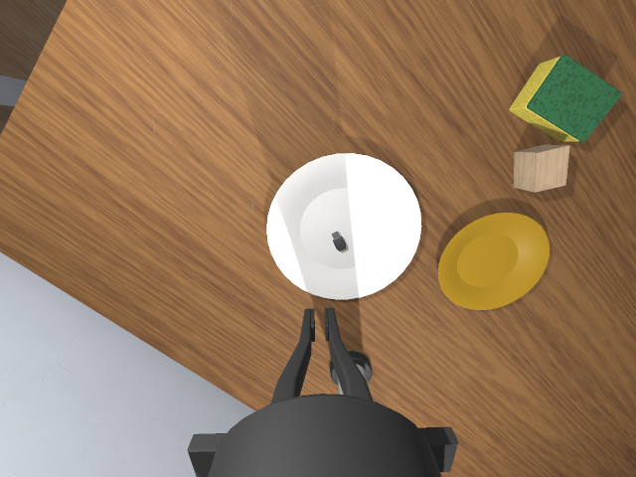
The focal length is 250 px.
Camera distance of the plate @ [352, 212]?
Roughly 427 mm.
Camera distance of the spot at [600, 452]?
Roughly 661 mm.
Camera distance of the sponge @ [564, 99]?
Roughly 335 mm.
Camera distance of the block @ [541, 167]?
Roughly 361 mm.
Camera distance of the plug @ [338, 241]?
Roughly 435 mm.
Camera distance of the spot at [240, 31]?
Roughly 342 mm.
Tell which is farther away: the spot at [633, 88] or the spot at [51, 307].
The spot at [51, 307].
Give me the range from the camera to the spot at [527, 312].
Roughly 504 mm.
